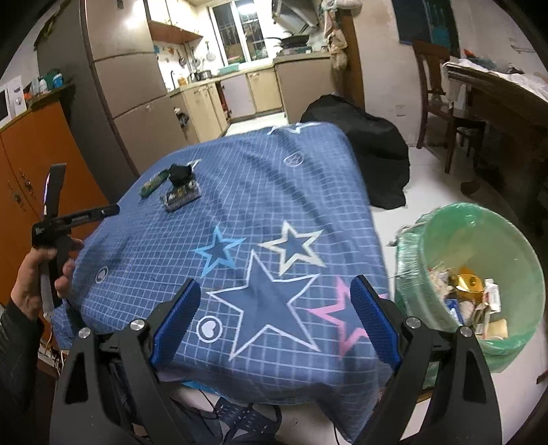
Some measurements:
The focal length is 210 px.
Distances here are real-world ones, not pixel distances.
Question: So how far is the spot at pixel (127, 139) from the spot at pixel (153, 198)? Roughly is fine.
Answer: 72 cm

Question: Am I right that the spot at pixel (153, 198) is closer to the camera than the spot at pixel (280, 361), or not? True or false?
Answer: false

Question: Say the depth of the spot at pixel (372, 128). Roughly is fine.
Answer: 107 cm

Question: Depth of the spot at pixel (246, 188) minus depth of the spot at pixel (315, 266)? Roughly is fine.
Answer: 13 cm

Question: Where along the depth axis is the spot at pixel (127, 139), counting from the camera? Roughly is fine.
Answer: 79 cm

Question: How far is the spot at pixel (212, 356) from the spot at pixel (372, 128)? Roughly is fine.
Answer: 132 cm

Question: Can you tell how far the spot at pixel (212, 356) is from the camera? Roughly is fine.
Answer: 16 cm

